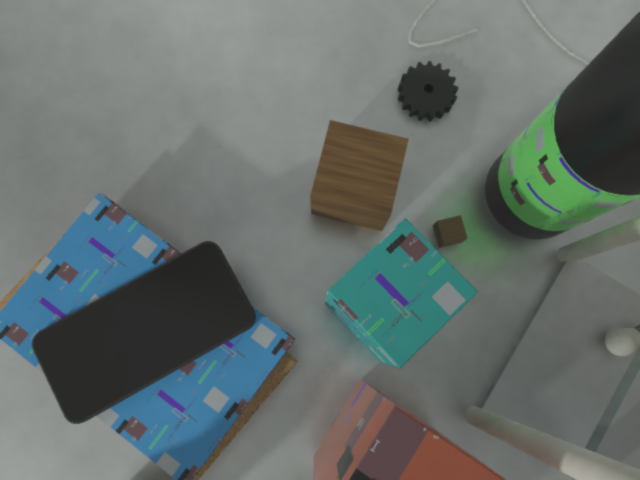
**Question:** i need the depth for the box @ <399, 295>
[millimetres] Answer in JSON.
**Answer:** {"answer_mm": 383}

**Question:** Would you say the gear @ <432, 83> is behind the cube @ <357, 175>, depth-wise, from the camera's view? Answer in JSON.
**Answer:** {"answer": true}

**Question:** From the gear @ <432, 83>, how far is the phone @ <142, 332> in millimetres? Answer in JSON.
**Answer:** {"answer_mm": 328}

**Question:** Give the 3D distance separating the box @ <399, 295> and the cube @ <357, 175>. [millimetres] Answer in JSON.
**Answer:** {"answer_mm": 118}

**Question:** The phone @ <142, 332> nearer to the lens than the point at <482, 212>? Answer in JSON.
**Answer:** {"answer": true}

